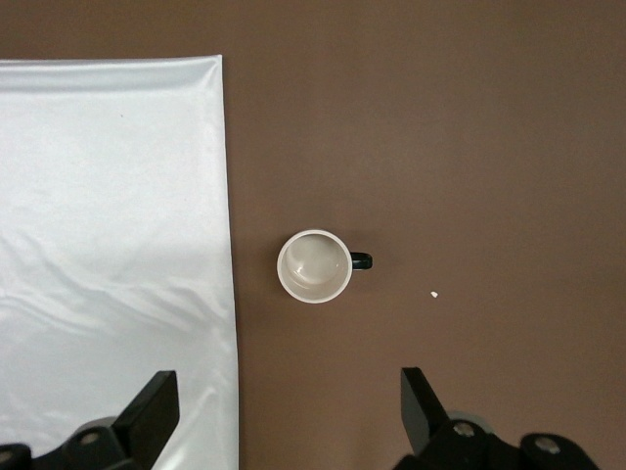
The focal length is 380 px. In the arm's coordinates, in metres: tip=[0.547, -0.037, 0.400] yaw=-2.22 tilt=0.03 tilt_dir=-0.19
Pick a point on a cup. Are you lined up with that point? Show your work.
Cup: at (316, 264)
Spot straight below the gripper: (309, 253)
Gap right in the image ≈ 0.010 m
Gap up in the image ≈ -0.018 m
Image right, in the arm's axes = (cos(yaw), sin(yaw)) = (cos(-2.22), sin(-2.22)) = (-0.605, -0.797)
Image up, in the arm's axes = (-sin(yaw), cos(yaw)) = (0.797, -0.605)
Move = gap right · image right + gap up · image up = 0.010 · (-0.605, -0.797) + (-0.018) · (0.797, -0.605) = (-0.020, 0.003) m
Goal = tip + move = (0.547, -0.037) + (-0.020, 0.003) = (0.527, -0.034) m
Distance to move = √((-0.020)² + 0.003²) = 0.02022 m
Lined up (within 0.02 m)? 0.02022 ≥ 0.02, so no
